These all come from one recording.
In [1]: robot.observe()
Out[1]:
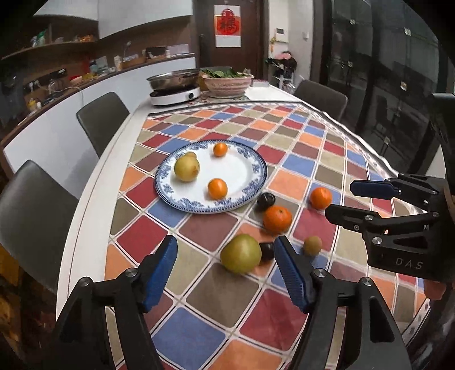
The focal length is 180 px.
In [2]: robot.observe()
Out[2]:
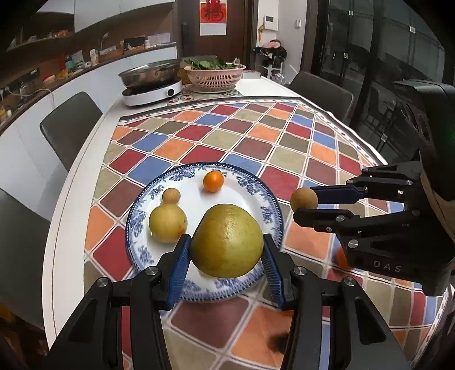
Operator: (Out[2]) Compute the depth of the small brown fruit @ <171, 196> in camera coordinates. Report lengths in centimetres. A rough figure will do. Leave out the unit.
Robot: 24
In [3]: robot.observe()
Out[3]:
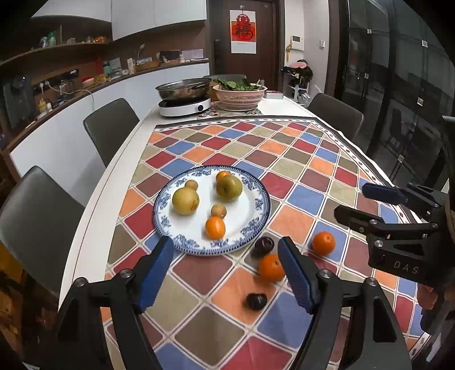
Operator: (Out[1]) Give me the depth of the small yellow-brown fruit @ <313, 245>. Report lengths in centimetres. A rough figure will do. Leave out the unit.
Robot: 20
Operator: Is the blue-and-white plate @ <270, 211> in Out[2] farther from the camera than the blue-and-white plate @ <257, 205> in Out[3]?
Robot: no
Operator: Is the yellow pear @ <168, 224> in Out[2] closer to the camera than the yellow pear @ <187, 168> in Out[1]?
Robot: yes
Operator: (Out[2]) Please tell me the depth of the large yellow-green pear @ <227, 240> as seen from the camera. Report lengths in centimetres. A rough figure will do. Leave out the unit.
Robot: 9
